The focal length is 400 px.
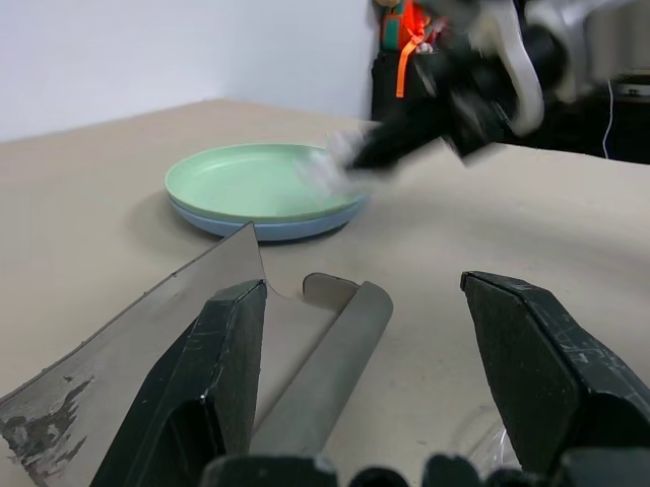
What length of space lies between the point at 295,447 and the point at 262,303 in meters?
0.088

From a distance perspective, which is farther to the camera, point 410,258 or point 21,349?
point 410,258

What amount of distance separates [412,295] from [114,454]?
232 mm

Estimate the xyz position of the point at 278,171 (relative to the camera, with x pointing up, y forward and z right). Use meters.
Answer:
(0.084, 0.454, -0.053)

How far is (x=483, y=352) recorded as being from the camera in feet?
0.309

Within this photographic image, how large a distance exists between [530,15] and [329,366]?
20.7 cm

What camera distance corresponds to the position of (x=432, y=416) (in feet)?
0.629

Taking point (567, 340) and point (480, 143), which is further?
point (480, 143)

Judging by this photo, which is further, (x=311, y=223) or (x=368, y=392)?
(x=311, y=223)

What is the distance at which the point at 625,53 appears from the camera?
0.210 m

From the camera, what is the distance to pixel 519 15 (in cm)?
20.1

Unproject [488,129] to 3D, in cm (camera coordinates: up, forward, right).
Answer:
(6.5, 22.2, 9.0)

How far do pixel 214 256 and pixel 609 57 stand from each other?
234 millimetres

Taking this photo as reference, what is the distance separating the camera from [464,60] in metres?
0.220

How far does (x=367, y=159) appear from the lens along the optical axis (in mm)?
253

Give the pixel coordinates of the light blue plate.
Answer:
[266,228]

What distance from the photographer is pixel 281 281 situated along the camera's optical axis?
278 mm

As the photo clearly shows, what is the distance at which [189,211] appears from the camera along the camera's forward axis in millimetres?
337
